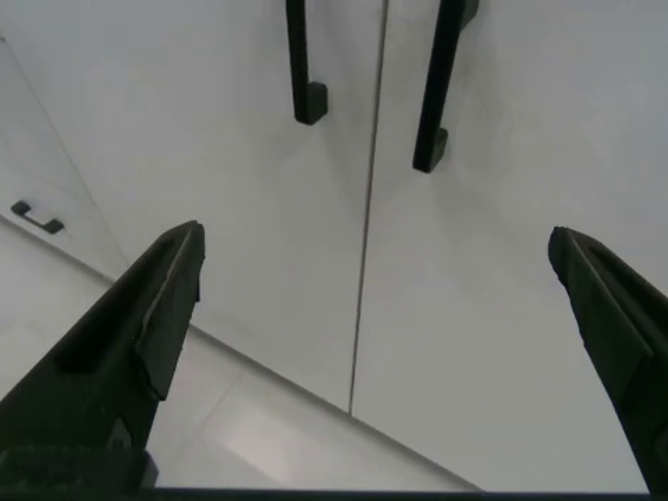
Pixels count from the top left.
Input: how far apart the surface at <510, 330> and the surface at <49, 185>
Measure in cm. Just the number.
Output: 62.5
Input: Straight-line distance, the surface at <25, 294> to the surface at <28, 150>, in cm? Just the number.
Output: 41.5
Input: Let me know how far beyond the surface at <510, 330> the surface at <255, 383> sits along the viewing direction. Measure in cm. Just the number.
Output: 42.5
